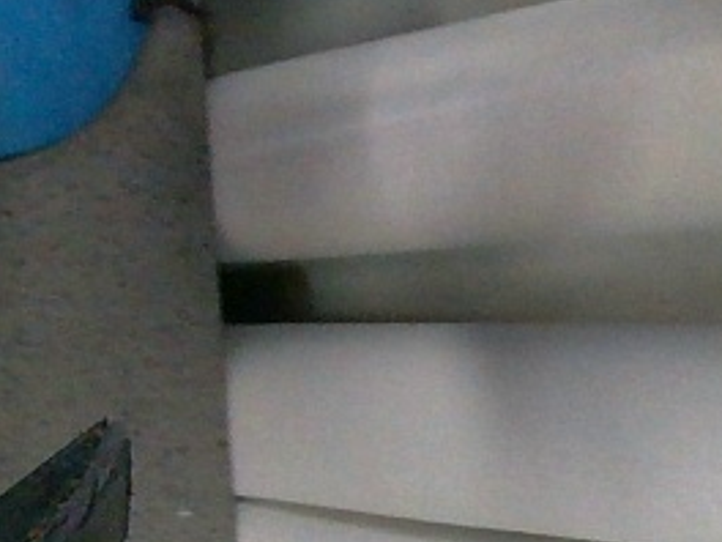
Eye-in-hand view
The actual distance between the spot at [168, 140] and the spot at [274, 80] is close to 4.6 centimeters.
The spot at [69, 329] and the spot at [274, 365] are 7.6 centimeters apart.
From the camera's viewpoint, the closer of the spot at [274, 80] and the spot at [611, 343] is the spot at [611, 343].
